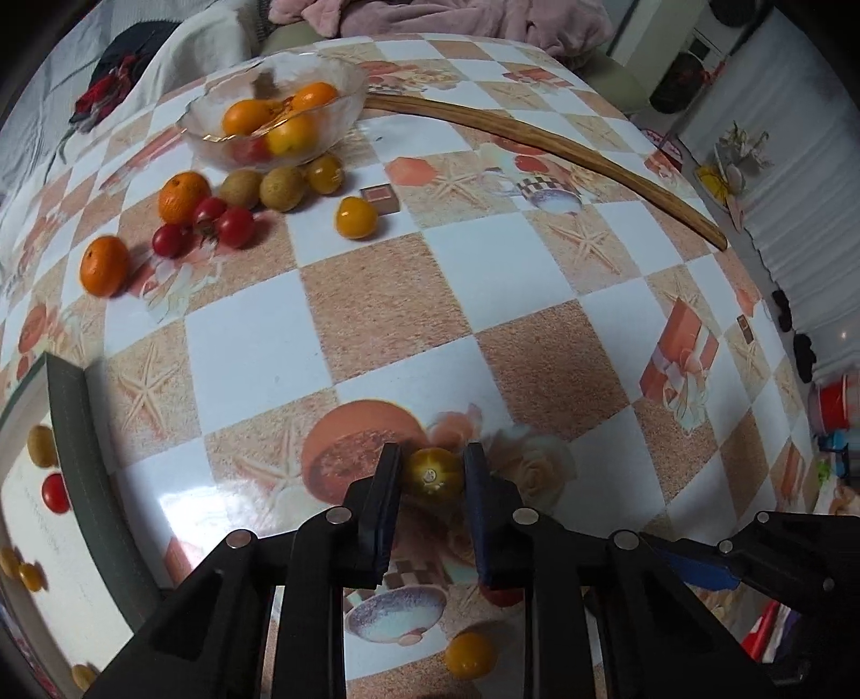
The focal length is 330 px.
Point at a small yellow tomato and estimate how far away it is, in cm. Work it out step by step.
Pixel: (431, 471)
Edge pixels: (430, 497), (438, 447)
Size in the image = sqrt((438 - 430)**2 + (497 - 447)**2) = 51 px
Actual size ~ 1.9 cm
Depth = focal length * actual size / size in the image = 330 * 1.9 / 51 = 12.3 cm
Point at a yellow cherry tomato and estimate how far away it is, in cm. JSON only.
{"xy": [356, 216], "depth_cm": 14.5}
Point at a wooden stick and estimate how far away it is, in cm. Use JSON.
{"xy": [506, 127], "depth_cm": 20.0}
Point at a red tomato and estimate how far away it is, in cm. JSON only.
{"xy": [234, 227], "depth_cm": 13.5}
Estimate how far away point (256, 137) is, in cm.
12.3
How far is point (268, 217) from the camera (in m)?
0.16
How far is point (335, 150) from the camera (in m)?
0.18
